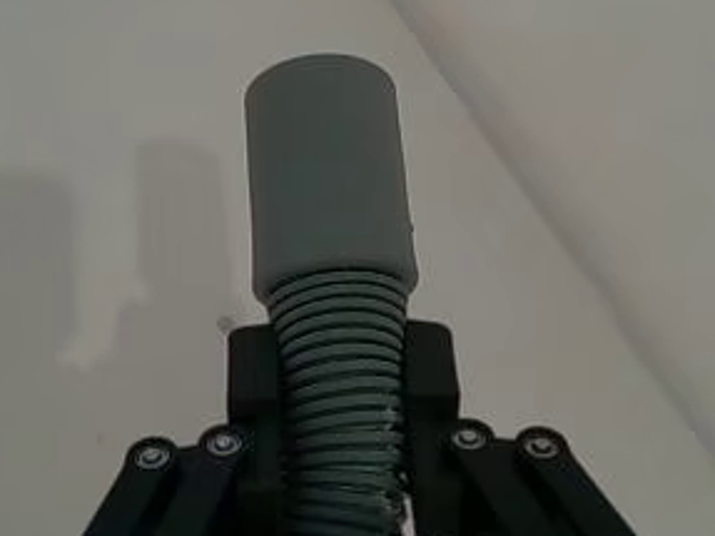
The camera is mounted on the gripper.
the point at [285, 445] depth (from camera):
16 cm
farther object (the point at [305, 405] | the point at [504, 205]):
The point at [504, 205]
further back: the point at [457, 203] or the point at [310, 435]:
The point at [457, 203]
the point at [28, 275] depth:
24 cm
